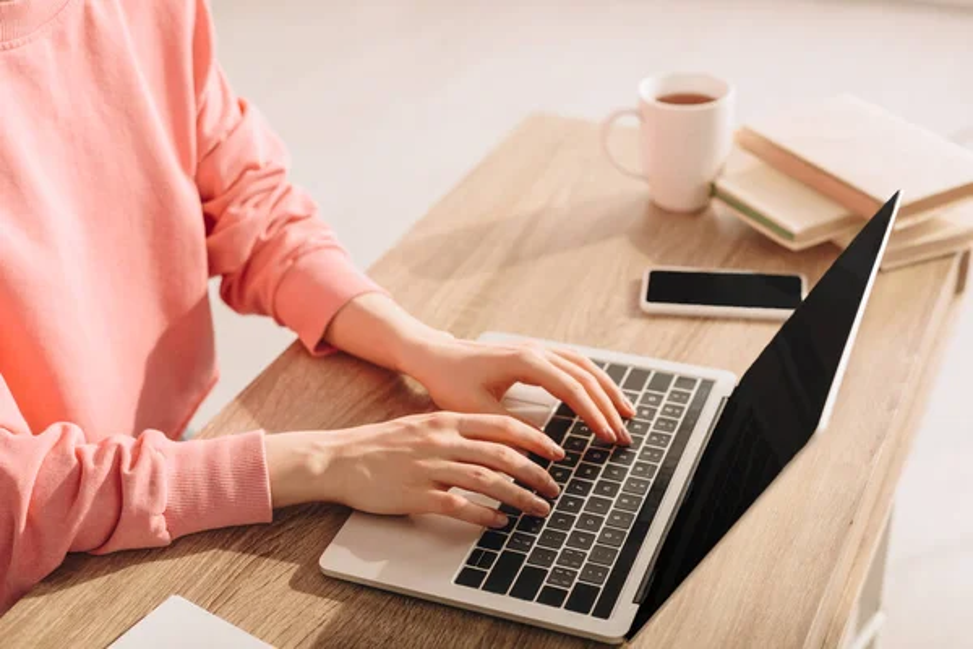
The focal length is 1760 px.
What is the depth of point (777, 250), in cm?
145.7
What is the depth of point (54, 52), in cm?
130.9
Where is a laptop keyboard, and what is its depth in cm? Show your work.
Location: (594, 500)
Endpoints: (516, 597), (691, 377)
Size in the image = √((691 - 516)² + (597 - 377)²) = 281 px
Real size ≈ 19.0 cm
Distance from the camera = focal length × real size / size in the image = 1760 × 19.0 / 281 = 119.0 cm
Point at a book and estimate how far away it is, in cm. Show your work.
Location: (785, 205)
Endpoints: (715, 182), (931, 216)
Size in the image = √((931 - 715)² + (216 - 182)²) = 219 px
Real size ≈ 18.1 cm
Distance from the camera = focal length × real size / size in the image = 1760 × 18.1 / 219 = 145.5 cm
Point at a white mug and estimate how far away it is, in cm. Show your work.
Location: (680, 137)
Endpoints: (672, 210), (686, 75)
Size in the image = √((686 - 672)² + (210 - 75)²) = 136 px
Real size ≈ 11.5 cm
Distance from the camera = focal length × real size / size in the image = 1760 × 11.5 / 136 = 148.8 cm
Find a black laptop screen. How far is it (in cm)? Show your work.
Location: (769, 414)
Endpoints: (630, 635), (895, 197)
Size in the image = √((895 - 630)² + (635 - 197)²) = 512 px
Real size ≈ 32.8 cm
Distance from the camera = focal length × real size / size in the image = 1760 × 32.8 / 512 = 112.7 cm
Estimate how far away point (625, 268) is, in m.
1.450
